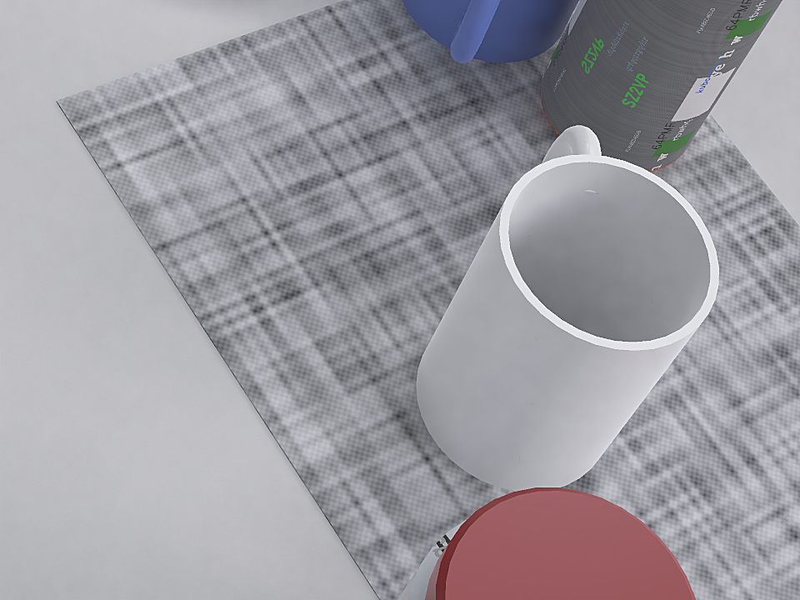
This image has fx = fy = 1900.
What's the range from the camera to the mug at [598, 278]? ~67.9 cm
From this vantage point, how far off is the spot at pixel [775, 157]? ~79.2 cm
Calculate the distance from the spot at pixel [593, 397] to the mug at [598, 278]. ~7.3 cm
Compute the depth of the spot at pixel [462, 174] in camera coordinates. ~74.3 cm
If I drew a straight line from the spot at pixel [462, 174] to the spot at pixel [522, 243], how long would it be? ~8.5 cm
distance the spot at pixel [669, 142] and the spot at pixel [502, 425] ~16.3 cm
Need to know how much deeper the spot at pixel [669, 142] is than the spot at pixel [593, 397]. ~12.8 cm
What is the true 3D distance from the spot at pixel [775, 157] to the spot at pixel [610, 70]? ~10.9 cm
